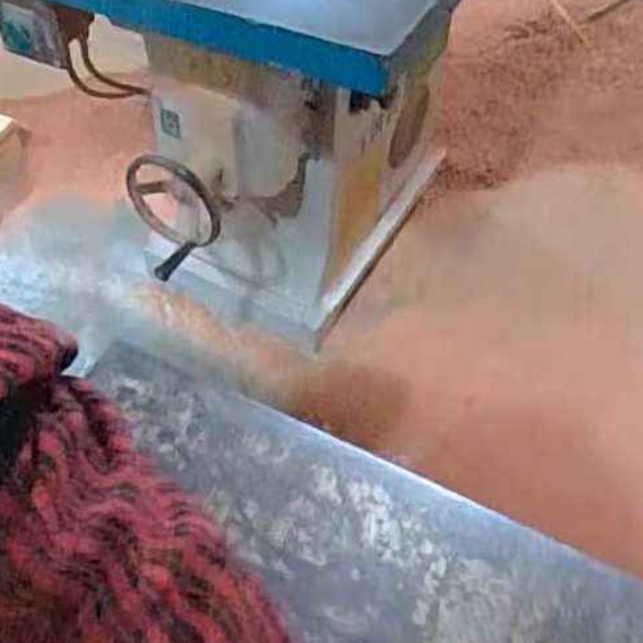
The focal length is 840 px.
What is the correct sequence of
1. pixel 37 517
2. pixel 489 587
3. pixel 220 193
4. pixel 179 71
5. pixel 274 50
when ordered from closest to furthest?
pixel 37 517 < pixel 489 587 < pixel 274 50 < pixel 179 71 < pixel 220 193

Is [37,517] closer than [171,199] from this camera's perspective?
Yes

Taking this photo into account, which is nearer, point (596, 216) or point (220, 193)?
point (220, 193)

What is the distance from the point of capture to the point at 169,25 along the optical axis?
37.95 inches

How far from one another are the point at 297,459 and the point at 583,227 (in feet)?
4.760

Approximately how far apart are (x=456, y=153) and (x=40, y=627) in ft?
5.839

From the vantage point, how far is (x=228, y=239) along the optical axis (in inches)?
63.38

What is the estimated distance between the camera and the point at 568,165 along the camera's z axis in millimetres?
1934

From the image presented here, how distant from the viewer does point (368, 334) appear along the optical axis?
1645 millimetres

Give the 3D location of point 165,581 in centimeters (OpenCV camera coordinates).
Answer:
(-4.4, 7.1, 23.8)

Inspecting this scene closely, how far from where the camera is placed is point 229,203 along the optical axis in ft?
4.355

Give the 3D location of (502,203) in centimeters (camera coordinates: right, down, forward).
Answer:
(37.4, -26.1, 188.5)

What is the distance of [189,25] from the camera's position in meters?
0.937

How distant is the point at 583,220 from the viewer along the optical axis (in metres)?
1.872

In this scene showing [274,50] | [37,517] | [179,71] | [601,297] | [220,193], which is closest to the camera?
[37,517]

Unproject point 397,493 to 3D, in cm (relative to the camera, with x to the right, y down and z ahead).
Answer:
(4.2, 10.2, 54.0)

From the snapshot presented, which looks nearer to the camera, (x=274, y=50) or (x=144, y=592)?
(x=144, y=592)

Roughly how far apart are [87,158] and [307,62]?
3.660ft

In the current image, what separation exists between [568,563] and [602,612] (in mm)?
29

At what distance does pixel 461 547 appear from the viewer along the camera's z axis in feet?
1.709

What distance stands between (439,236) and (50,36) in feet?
3.319

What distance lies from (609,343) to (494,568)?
122.7 centimetres

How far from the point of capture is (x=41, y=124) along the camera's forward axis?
1.853 metres
